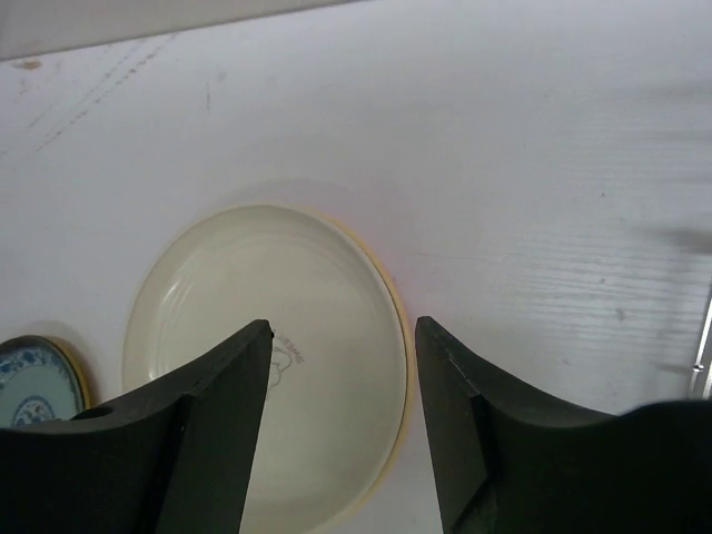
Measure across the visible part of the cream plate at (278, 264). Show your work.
Real size ≈ 21.1 cm
Opposite edges: (179, 238), (375, 482)
Size in pixels = √((375 - 179)² + (482 - 238)²) = 313 px
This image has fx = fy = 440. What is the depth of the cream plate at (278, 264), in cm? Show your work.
Distance from the camera = focal length · real size / size in pixels = 440 · 21.1 / 313 = 29.7 cm
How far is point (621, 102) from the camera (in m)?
0.242
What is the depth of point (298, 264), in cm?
29.3
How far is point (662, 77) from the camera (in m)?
0.237
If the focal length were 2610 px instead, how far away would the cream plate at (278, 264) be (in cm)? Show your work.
Distance from the camera = focal length · real size / size in pixels = 2610 · 21.1 / 313 = 175.9 cm
